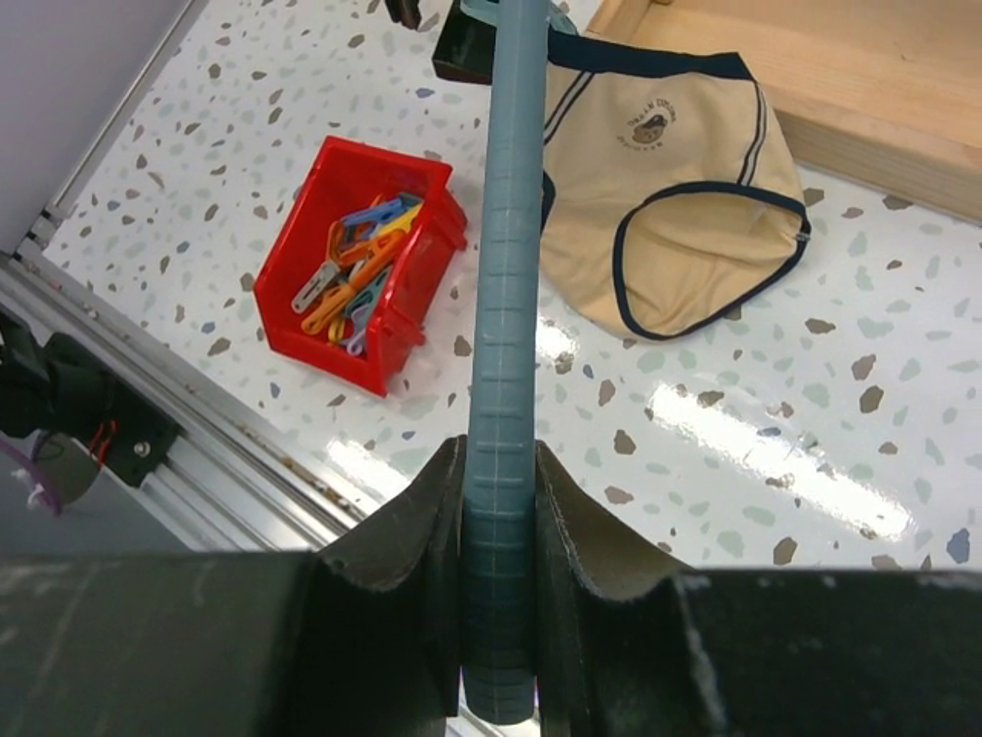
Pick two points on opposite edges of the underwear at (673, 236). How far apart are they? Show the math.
True size: about 19.6 cm
Opposite edges: (669, 337), (683, 53)
Size in pixels = sqrt((683 - 669)^2 + (337 - 53)^2) = 284 px
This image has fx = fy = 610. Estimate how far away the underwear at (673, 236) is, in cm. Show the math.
Depth = focal length * true size / size in pixels = 610 * 19.6 / 284 = 42.1 cm
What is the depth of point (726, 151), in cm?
41.2
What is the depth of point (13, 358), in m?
0.455
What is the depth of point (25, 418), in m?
0.488
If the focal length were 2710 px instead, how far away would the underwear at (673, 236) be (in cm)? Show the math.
Depth = focal length * true size / size in pixels = 2710 * 19.6 / 284 = 187.0 cm
